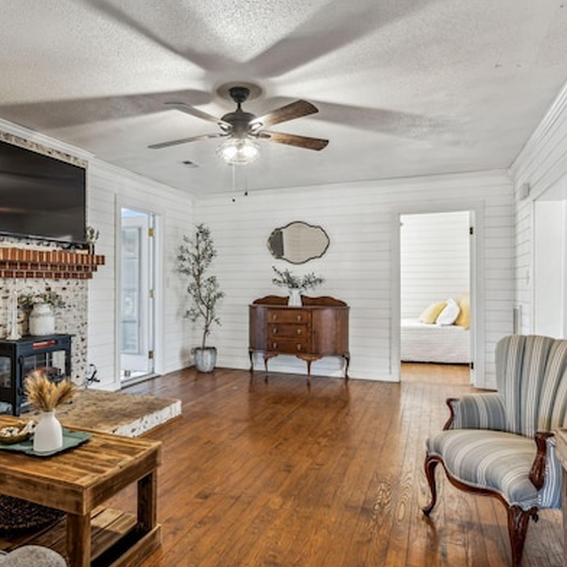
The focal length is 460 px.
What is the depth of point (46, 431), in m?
2.010
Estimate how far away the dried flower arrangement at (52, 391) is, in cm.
196.2
